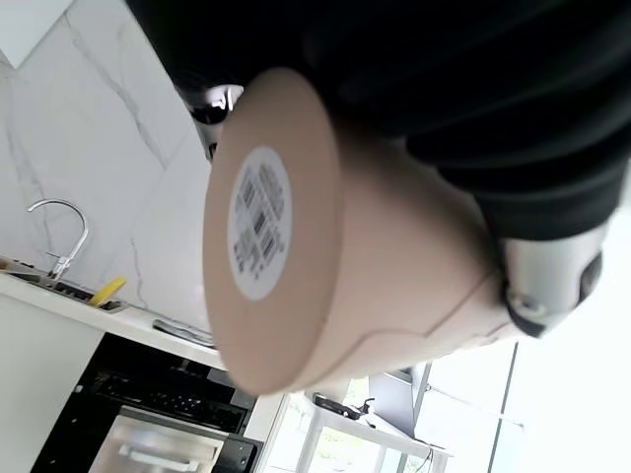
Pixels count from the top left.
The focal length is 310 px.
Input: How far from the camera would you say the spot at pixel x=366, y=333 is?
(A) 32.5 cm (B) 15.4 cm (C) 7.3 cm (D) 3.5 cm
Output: C
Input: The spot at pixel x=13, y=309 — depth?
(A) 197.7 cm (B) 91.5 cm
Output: B
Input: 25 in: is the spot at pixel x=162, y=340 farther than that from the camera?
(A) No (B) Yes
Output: B
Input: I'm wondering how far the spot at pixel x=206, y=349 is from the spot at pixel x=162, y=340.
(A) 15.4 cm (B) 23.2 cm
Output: A
